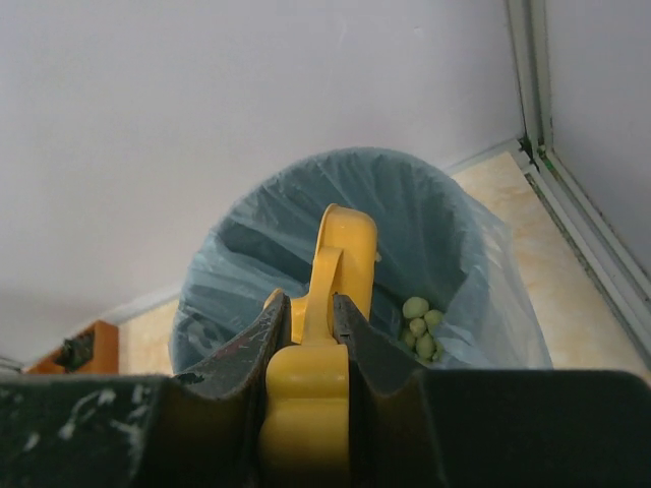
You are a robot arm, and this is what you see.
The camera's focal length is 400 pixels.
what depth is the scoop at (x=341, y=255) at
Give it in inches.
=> Its depth is about 7.8 in.
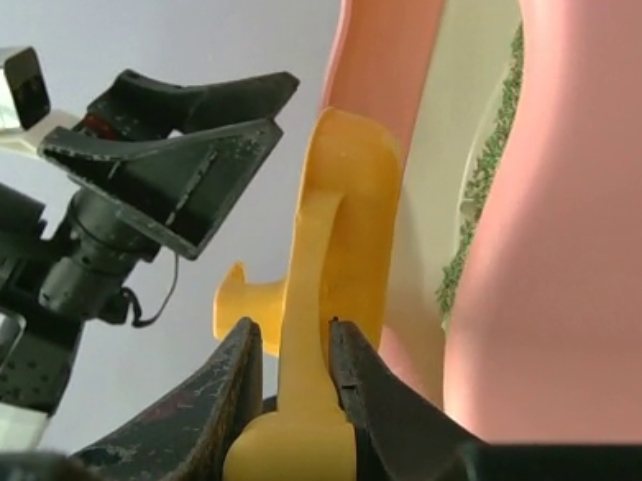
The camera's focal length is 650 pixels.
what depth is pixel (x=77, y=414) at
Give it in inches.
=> Its depth is about 33.0 in.
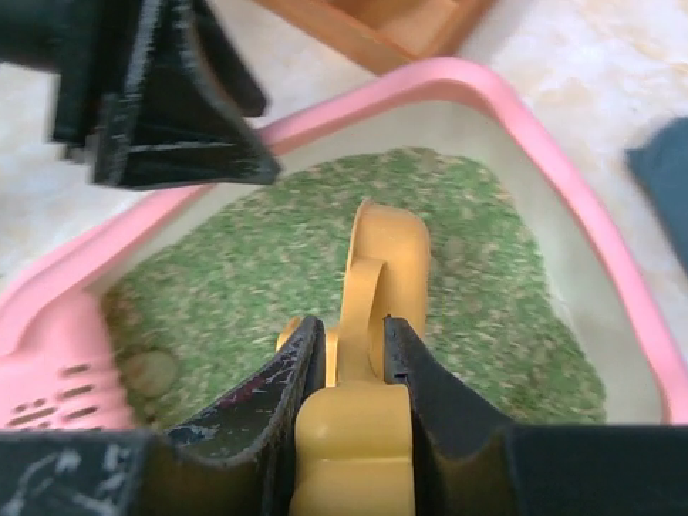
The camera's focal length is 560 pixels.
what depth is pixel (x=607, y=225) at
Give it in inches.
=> Its depth is about 9.8 in.
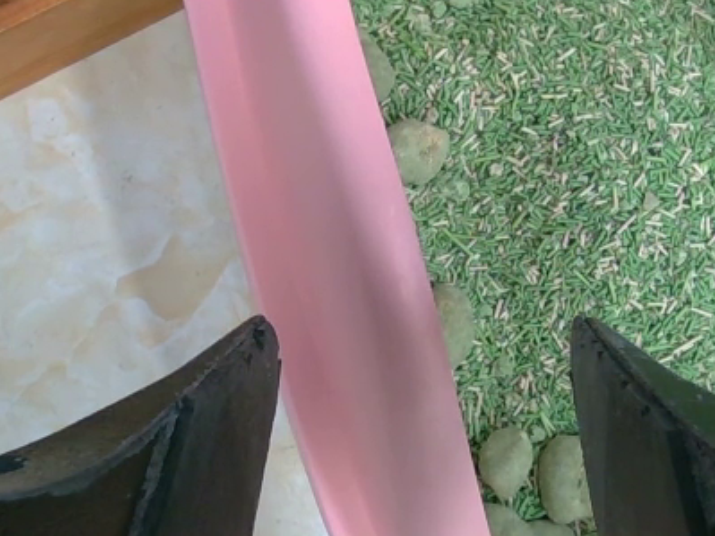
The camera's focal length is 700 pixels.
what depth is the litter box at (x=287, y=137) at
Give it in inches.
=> Its depth is about 7.1 in.
